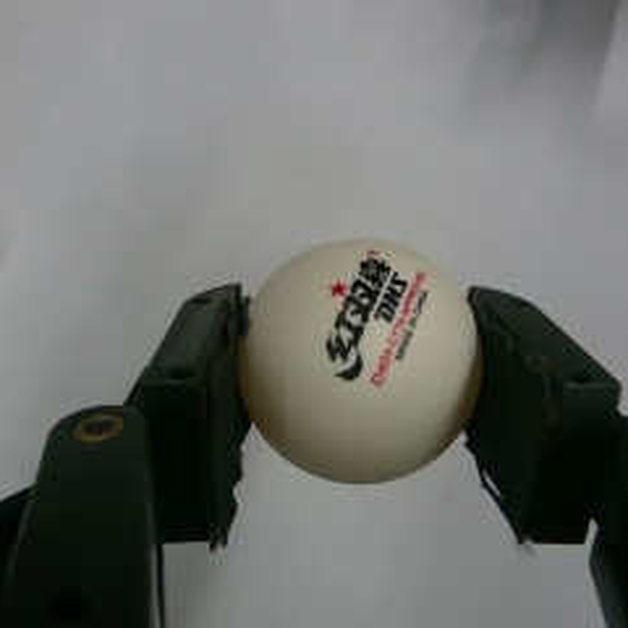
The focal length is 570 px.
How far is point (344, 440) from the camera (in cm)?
7.6
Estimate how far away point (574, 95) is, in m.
0.284
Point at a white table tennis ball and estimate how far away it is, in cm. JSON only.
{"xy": [359, 354], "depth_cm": 7.5}
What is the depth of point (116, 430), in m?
0.069
